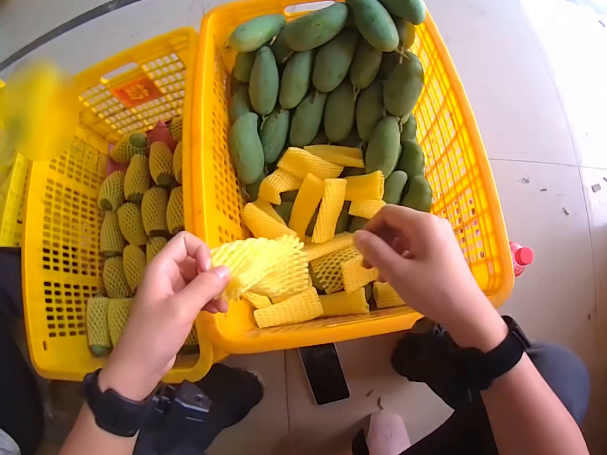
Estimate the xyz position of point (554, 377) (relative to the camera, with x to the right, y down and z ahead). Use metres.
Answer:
(0.222, 0.134, 0.216)

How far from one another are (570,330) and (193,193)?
873mm

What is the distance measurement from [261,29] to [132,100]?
1.201 ft

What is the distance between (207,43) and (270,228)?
355mm

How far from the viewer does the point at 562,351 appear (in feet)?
0.795

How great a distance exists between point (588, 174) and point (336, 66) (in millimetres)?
743

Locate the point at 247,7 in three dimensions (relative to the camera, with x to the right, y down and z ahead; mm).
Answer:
(-116, -416, 534)

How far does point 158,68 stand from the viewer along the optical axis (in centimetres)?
59.4

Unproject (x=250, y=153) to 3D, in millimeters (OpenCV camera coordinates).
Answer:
(-99, -138, 609)

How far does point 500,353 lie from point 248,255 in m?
0.199

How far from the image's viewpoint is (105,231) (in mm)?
716

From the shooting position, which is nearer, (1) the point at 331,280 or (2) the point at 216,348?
(2) the point at 216,348

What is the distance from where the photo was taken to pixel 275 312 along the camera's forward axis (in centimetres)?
54.2

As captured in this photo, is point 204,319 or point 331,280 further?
point 331,280

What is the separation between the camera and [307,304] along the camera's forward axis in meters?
0.556

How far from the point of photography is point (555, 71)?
2.339 ft

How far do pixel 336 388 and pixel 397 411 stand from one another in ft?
0.468

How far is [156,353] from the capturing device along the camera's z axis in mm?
201

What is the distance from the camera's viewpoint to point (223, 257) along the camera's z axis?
0.836ft

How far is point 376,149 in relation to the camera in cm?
58.8
